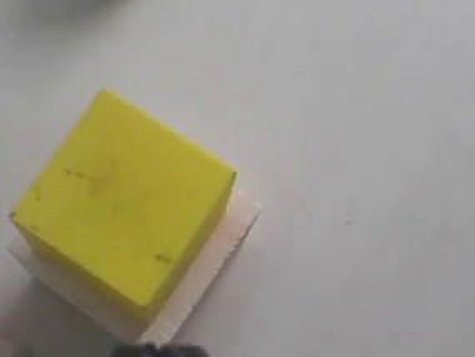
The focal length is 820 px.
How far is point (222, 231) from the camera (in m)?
0.343
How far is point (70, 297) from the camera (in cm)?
35.0
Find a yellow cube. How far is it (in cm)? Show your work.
Location: (129, 199)
Edges: (78, 272), (172, 131)
Apparent size = sqrt((172 - 78)^2 + (272 - 131)^2) = 169 px
Real size ≈ 6.1 cm
Distance = focal length * real size / apparent size = 820 * 6.1 / 169 = 29.6 cm
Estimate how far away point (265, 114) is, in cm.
44.6
